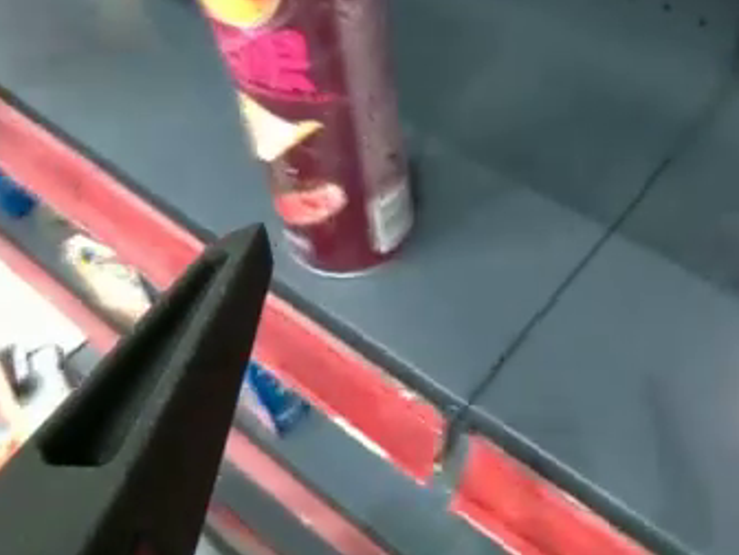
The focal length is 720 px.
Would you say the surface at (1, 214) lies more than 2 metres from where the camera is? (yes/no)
No
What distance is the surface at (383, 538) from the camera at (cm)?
67.5 centimetres, roughly.
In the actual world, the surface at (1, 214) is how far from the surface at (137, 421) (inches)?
~38.5 inches
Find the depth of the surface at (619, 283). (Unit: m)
The depth is 0.327 metres.
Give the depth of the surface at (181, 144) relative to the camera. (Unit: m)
Looks like 0.428 metres.
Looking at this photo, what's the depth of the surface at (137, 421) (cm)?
8.9 centimetres or so.
